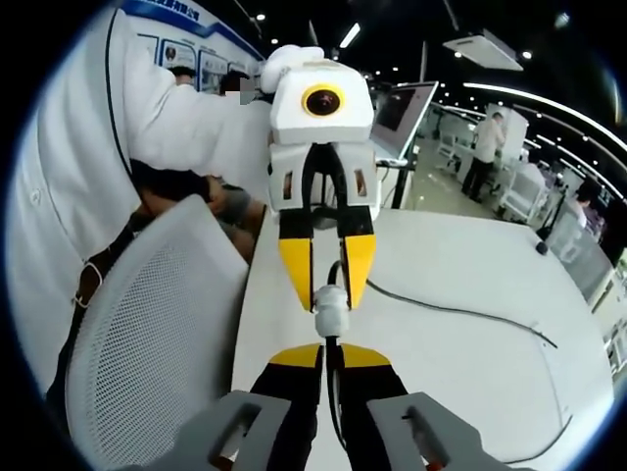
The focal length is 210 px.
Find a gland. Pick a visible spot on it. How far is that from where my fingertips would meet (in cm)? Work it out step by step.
Where the fingertips would meet: at (327, 339), depth ≈ 12.5 cm
Gland: at (330, 305), depth ≈ 12.4 cm
Forward = object depth − fingertip depth = 12.4 − 12.5 = -0.1 cm
Right of the fingertips ≈ 0.2 cm
Down from the fingertips ≈ -2.4 cm
Straight-line distance = √(forward² + right² + down²) = √((-0.1)² + 0.2² + (-2.4)²) = 2.4 cm
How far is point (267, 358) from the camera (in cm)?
23.8
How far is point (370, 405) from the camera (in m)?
0.049
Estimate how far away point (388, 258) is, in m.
0.409
